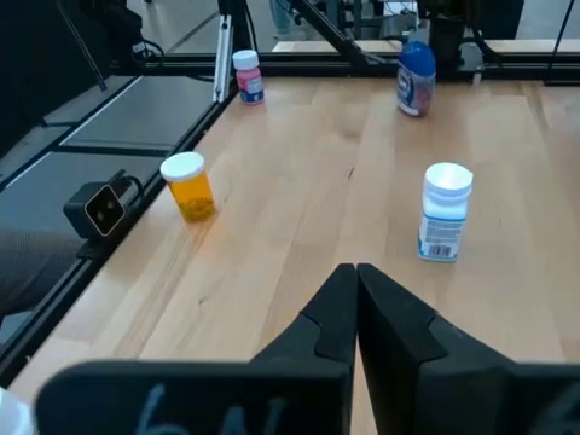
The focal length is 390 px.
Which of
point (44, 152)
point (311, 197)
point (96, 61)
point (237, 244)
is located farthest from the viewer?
point (96, 61)

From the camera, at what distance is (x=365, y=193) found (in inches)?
17.83

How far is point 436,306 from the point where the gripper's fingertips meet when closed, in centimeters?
25.1

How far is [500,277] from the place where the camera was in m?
0.339

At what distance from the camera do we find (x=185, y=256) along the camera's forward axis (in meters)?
0.413

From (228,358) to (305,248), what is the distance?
0.133 meters

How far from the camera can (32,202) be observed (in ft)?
8.075

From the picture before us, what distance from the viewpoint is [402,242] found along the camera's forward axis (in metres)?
0.388

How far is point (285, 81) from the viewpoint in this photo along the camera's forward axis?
28.31 inches

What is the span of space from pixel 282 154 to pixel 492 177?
269 millimetres

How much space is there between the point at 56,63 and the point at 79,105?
37.3cm

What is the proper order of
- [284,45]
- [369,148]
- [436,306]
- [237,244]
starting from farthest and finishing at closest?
[284,45] > [369,148] > [237,244] > [436,306]

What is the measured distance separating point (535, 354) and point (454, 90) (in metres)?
0.468

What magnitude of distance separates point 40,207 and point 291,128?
2.337 metres

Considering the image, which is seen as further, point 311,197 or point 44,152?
point 44,152

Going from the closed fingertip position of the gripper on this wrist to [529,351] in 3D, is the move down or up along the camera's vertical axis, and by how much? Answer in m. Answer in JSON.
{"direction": "down", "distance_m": 0.084}

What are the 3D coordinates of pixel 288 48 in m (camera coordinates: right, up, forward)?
(-0.002, 0.355, 0.819)

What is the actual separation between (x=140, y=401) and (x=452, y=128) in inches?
22.54

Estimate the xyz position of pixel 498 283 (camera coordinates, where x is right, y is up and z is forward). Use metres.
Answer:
(0.187, -0.059, 0.335)

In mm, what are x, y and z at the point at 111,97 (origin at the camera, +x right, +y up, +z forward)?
(-1551, 1053, 3507)

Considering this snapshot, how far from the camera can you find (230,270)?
391 millimetres

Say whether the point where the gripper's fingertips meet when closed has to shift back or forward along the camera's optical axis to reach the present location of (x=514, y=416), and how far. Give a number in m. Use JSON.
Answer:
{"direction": "back", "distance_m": 0.075}

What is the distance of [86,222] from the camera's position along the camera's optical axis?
414mm

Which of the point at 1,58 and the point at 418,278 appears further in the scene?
the point at 1,58

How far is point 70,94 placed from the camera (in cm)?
360.6

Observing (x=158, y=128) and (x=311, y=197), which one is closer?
(x=311, y=197)

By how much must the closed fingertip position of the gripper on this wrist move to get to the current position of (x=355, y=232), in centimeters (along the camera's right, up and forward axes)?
(5.1, 0.2, 29.9)
